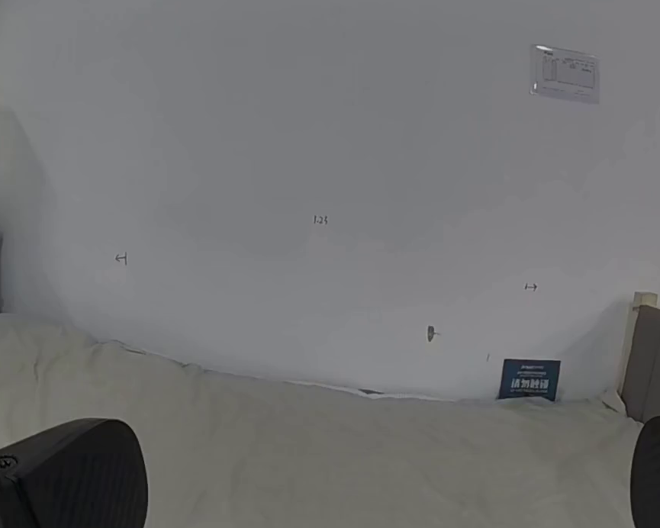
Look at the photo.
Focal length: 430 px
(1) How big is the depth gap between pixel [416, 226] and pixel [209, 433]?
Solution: Estimated 31.6 cm.
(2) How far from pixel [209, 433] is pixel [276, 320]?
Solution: My estimate is 45.0 cm.
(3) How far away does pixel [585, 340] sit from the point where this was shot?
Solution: 111.3 cm or so.
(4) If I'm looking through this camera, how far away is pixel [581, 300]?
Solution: I'd estimate 110.6 cm.
